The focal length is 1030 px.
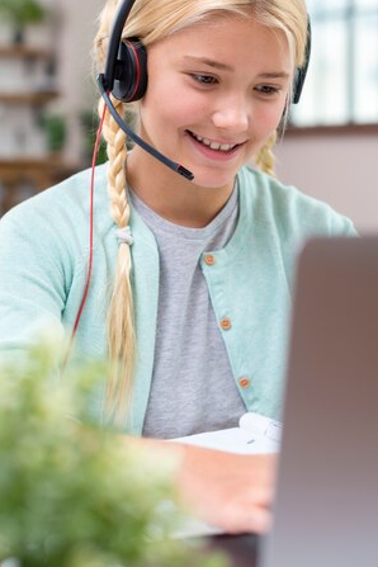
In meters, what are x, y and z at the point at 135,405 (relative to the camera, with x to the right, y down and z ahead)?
(-0.06, 0.14, 1.20)

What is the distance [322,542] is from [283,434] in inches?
2.2

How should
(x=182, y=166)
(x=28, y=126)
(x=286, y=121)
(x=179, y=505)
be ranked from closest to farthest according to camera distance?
1. (x=179, y=505)
2. (x=182, y=166)
3. (x=286, y=121)
4. (x=28, y=126)

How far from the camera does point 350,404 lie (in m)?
0.46

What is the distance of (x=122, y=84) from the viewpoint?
4.05ft

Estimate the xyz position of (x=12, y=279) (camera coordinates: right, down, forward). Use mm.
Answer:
(-193, -4, 1122)

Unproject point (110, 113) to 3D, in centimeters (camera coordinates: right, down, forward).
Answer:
(-10, -22, 131)

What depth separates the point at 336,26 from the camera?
5.12 meters

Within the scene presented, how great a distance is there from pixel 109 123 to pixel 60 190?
13 cm

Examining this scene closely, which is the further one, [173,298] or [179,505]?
[173,298]

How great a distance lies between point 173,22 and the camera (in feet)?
3.82

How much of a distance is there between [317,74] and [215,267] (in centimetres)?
420

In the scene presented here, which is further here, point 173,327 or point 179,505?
point 173,327

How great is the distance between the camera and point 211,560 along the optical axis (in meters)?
0.38

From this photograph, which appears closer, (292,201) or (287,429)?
(287,429)

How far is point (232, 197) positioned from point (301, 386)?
3.00 feet

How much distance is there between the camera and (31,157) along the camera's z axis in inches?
282

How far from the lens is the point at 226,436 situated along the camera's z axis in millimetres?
961

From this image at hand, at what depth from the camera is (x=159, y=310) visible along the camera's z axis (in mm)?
1262

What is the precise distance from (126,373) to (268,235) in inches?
11.1

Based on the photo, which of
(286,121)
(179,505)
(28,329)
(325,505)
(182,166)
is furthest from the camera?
(286,121)

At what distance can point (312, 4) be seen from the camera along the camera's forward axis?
5.32 meters

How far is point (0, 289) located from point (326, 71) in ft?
14.3
